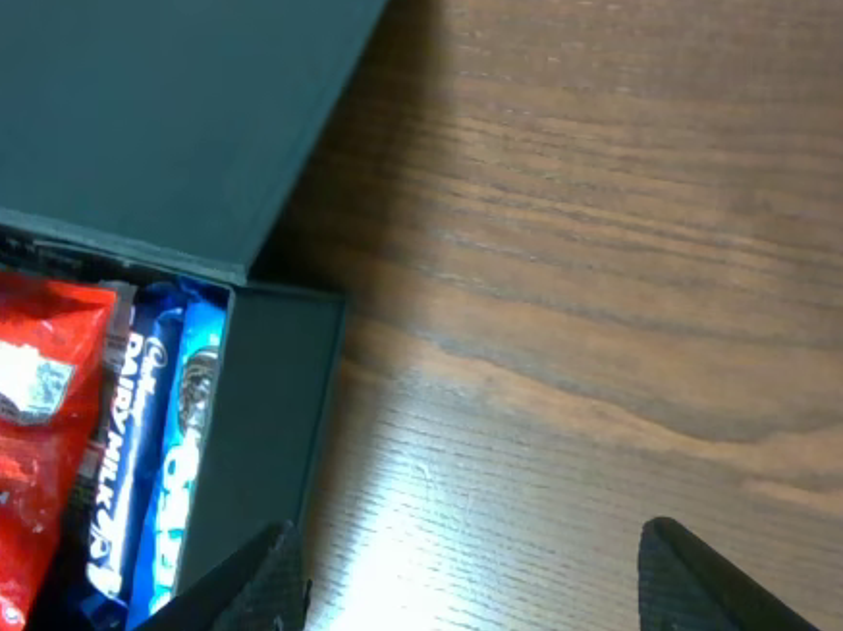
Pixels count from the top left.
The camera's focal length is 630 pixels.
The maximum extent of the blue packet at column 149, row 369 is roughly 14.5 cm.
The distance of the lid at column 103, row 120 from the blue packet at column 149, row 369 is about 9.2 cm.
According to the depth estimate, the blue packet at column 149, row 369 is 24.3 cm from the camera.
